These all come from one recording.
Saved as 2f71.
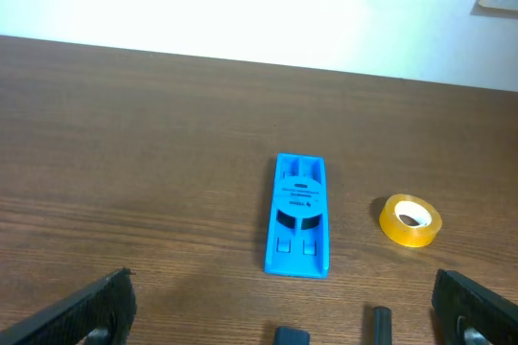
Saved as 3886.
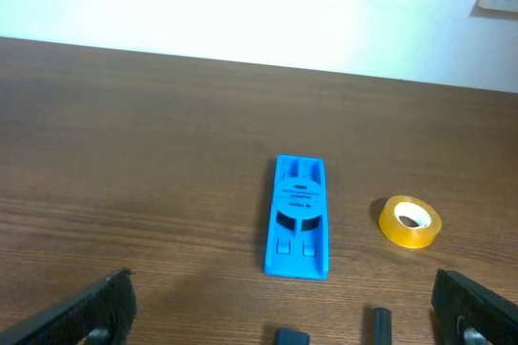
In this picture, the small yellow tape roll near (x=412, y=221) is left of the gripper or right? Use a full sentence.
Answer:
With respect to the fingers, the small yellow tape roll near (x=412, y=221) is located on the right.
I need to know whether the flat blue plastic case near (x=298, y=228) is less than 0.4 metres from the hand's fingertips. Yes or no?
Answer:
yes
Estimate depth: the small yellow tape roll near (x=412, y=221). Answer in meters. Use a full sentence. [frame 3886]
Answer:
The camera's distance to the small yellow tape roll near (x=412, y=221) comes out to 0.321 metres.
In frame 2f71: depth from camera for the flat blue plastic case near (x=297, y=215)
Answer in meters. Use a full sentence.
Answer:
In camera coordinates, the flat blue plastic case near (x=297, y=215) has a depth of 0.277 metres.
